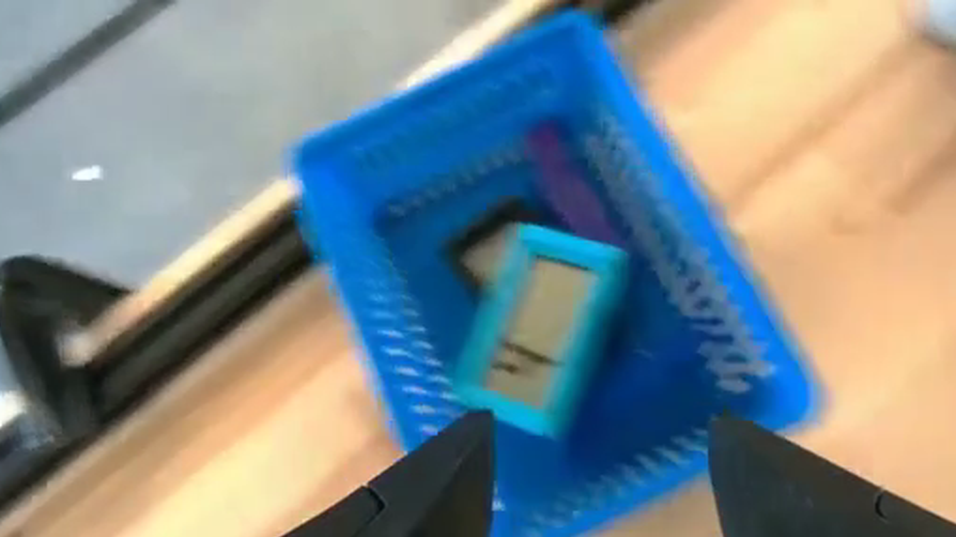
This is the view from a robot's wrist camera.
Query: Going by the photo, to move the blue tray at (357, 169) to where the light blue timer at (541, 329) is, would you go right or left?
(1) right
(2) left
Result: (1)
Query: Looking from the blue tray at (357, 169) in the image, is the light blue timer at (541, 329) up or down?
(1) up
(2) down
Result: (2)
